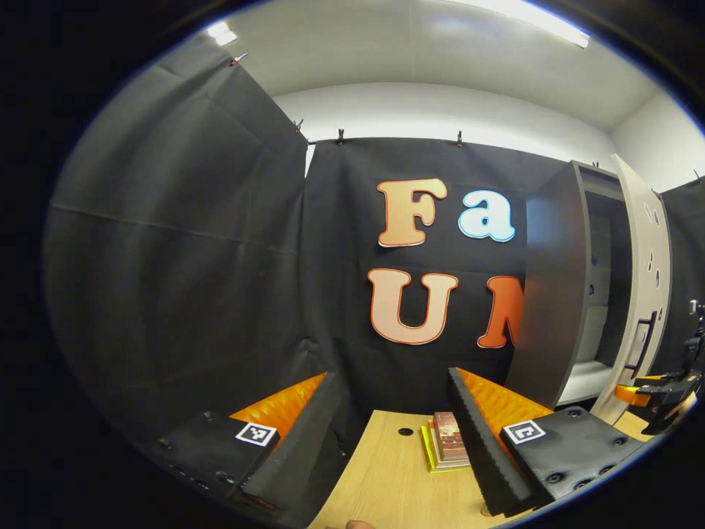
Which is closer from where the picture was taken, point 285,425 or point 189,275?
point 285,425

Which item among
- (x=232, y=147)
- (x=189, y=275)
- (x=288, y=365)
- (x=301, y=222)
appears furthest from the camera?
(x=301, y=222)

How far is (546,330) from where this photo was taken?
437 mm

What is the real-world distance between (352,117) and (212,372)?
4.426 feet

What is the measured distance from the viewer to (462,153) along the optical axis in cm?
87.1

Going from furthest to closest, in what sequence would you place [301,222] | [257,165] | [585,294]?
[301,222], [257,165], [585,294]

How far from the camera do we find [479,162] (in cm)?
85.0

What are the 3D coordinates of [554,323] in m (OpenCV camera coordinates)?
(0.488, 0.168, 0.400)

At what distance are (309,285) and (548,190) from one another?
0.91 meters

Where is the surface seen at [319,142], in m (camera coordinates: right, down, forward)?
(-0.186, -0.671, 0.998)

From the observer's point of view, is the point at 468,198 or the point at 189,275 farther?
the point at 468,198

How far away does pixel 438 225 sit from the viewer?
0.86m

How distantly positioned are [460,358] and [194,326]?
35.18 inches

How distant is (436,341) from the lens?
0.81 metres

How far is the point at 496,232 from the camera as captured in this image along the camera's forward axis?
0.79m

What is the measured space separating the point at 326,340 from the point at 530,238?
87.2 centimetres

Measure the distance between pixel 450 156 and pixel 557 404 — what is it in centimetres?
110.5

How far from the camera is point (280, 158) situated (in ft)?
2.50

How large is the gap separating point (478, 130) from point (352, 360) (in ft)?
4.62

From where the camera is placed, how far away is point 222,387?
1.553 feet

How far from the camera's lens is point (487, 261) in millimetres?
786

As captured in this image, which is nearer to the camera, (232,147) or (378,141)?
(232,147)

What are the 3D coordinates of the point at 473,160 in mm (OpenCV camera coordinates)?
(522, -540, 858)
